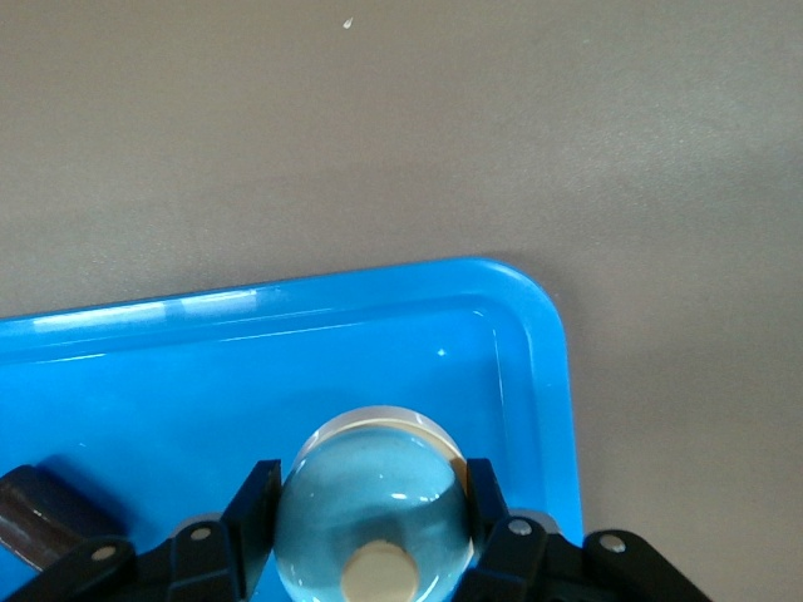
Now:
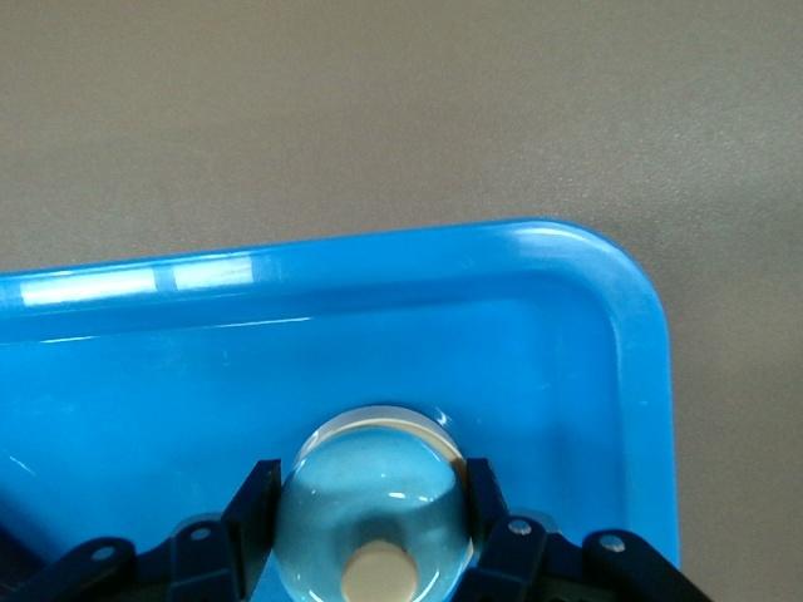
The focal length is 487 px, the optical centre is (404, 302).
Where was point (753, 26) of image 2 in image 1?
[631, 102]
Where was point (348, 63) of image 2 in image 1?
[330, 134]
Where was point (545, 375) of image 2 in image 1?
[488, 365]
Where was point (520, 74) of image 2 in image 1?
[461, 140]
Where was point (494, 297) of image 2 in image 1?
[448, 309]
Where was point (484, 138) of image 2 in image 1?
[436, 189]
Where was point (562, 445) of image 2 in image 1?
[503, 416]
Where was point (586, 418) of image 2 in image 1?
[517, 395]
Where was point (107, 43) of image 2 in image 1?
[143, 123]
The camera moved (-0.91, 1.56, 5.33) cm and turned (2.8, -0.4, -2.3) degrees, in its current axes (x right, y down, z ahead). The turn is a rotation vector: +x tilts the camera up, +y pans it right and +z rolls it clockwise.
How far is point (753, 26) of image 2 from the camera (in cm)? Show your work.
In image 1: (631, 102)
Lens distortion: small
Corrected for the turn = (631, 102) rotated by (-2.8, 0.4, 2.3) degrees = (638, 138)
Disparity in x = 638 − 753 = -115 px
Pixels from centre = 638 − 404 = 234 px
Depth = (focal length × move right − pixels from centre × move ahead) / disparity = (487 × (-0.91) − 234 × 5.33) / (-115) = (-443.17 − 1247.22) / (-115) = -1690.39 / (-115) = 14.7 cm
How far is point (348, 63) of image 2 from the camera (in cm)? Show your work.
In image 1: (330, 134)
Lens distortion: small
Corrected for the turn = (330, 134) rotated by (-2.8, 0.4, 2.3) degrees = (341, 158)
Disparity in y = 158 − 63 = 95 px
Pixels from centre = 158 − 302 = -144 px
Depth = (focal length × move down − pixels from centre × move ahead) / disparity = (487 × 1.56 − (-144) × 5.33) / 95 = (759.72 − (-767.52)) / 95 = 1527.24 / 95 = 16.1 cm
